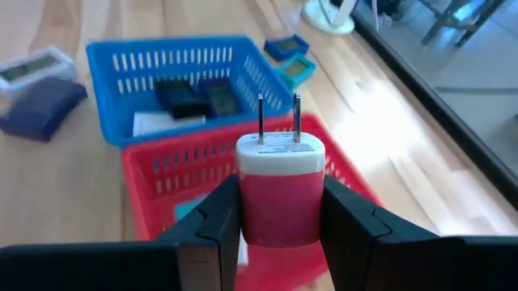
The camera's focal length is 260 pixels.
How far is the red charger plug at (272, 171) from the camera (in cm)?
8.4
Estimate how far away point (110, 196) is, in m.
0.20
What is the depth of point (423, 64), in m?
2.52
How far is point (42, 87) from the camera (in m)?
0.23
